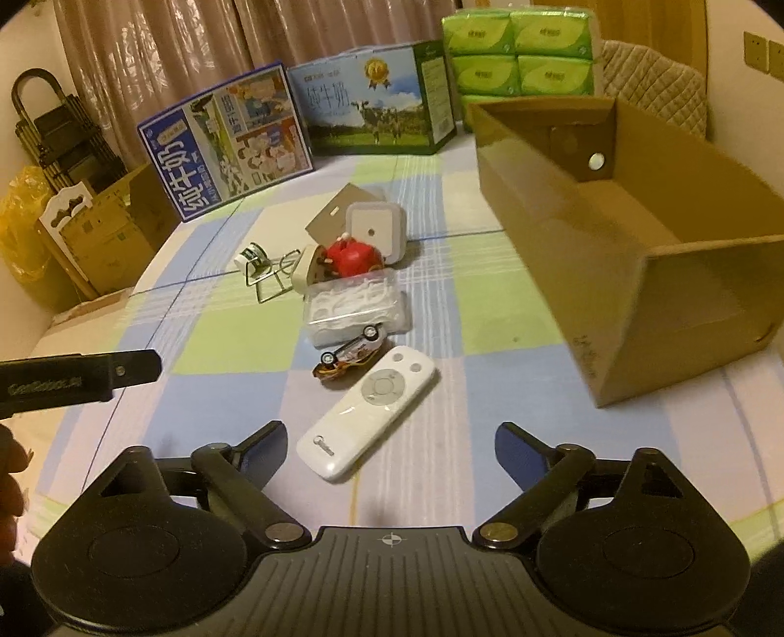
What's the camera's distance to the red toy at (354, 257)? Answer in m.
The camera is 0.330 metres from the red toy at (354, 257).
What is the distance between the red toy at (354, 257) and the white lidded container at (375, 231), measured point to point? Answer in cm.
My estimate is 5.1 centimetres.
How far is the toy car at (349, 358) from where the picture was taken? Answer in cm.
I'd estimate 27.0 centimetres.
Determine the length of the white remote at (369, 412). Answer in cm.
I make the white remote at (369, 412) about 11.5 centimetres.
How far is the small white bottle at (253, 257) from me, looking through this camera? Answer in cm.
Estimated at 41.2 centimetres.
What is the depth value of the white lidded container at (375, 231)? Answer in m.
0.362 metres, roughly.
